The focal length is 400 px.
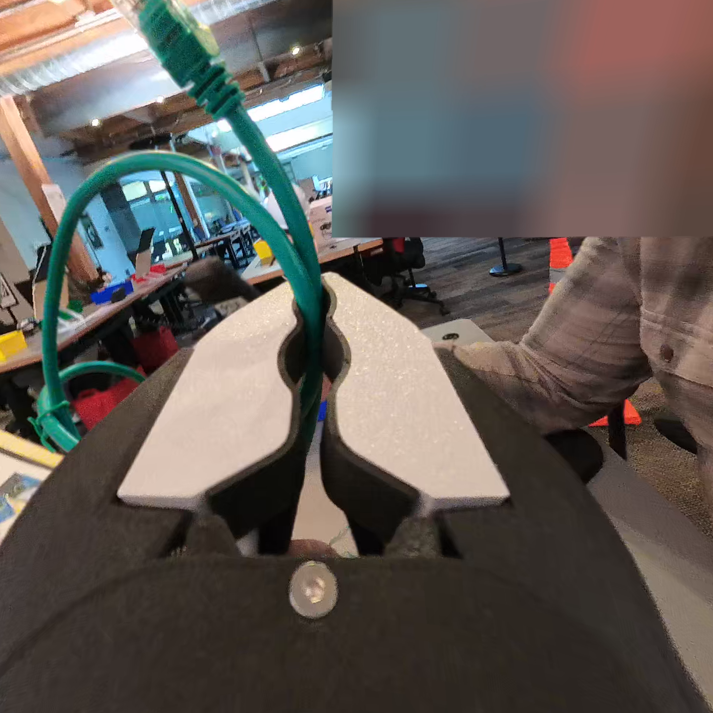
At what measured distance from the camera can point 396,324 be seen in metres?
0.103

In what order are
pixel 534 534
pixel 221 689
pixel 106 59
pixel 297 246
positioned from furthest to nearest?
pixel 106 59
pixel 297 246
pixel 534 534
pixel 221 689

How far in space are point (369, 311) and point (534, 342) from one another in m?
0.437

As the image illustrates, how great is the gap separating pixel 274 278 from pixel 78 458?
2.023m

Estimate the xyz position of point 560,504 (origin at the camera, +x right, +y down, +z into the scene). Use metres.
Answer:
(0.031, 0.022, 0.069)

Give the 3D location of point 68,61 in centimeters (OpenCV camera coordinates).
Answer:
(-248.1, -255.0, 293.7)

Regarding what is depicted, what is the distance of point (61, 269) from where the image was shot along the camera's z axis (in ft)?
0.452

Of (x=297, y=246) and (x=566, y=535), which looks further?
(x=297, y=246)

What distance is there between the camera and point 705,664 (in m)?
0.325

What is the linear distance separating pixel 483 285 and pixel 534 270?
1.280 feet

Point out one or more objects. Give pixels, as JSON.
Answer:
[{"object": "green cord", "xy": [283, 196]}]

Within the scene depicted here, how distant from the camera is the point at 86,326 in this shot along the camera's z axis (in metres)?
2.235

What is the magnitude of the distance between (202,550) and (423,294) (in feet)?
10.365

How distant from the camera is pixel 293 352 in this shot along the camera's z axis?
97 millimetres

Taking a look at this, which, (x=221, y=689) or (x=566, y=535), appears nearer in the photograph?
(x=221, y=689)

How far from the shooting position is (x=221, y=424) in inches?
2.95

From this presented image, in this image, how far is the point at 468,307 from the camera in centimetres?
289.5

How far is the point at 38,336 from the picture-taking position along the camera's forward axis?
2.411 meters
